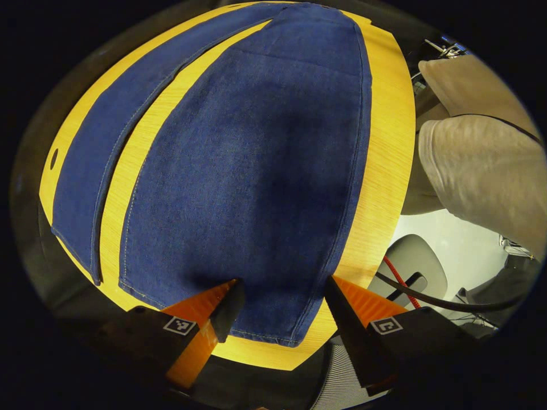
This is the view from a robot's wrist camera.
Which sits further from the lens, the chair at (417, 268) or the jeans at (235, 170)?
Answer:
The chair.
How far does pixel (248, 128) lie from the point of view of this shot in cm?
Answer:
6.7 centimetres.
Depth to pixel (332, 148), please. Give it in cm.
Answer:
6.4 centimetres.
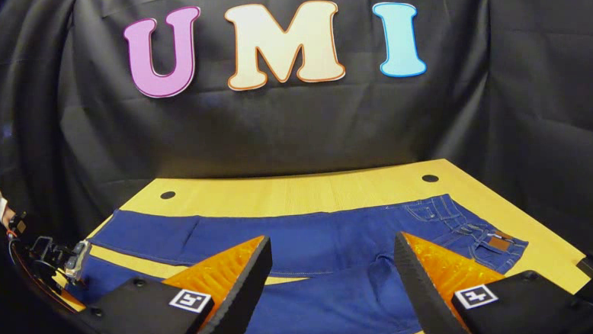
Which sits further from the lens, the jeans at (318, 248) or pixel (197, 204)?
Answer:
Pixel (197, 204).
How far does pixel (305, 178) lie from the point of view of this shot in cm?
Answer:
73.3 centimetres.
Depth to the table at (302, 194), please. Give it in cm.
Answer:
64.2 centimetres.
